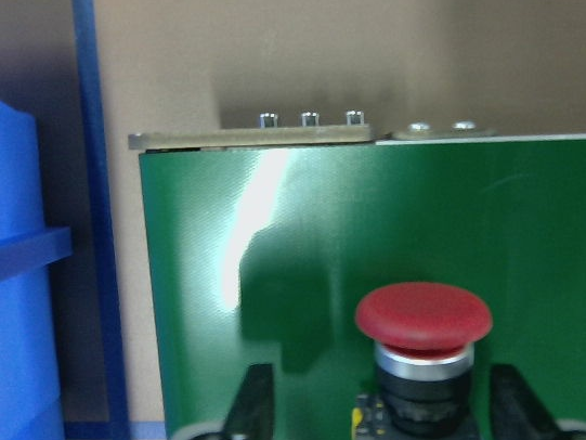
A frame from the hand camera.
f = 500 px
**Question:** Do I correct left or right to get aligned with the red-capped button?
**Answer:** To grasp the red-capped button, the jaws have to slide right.

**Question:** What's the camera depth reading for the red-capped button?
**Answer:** From the viewpoint of this photo, the red-capped button is 0.158 m away.

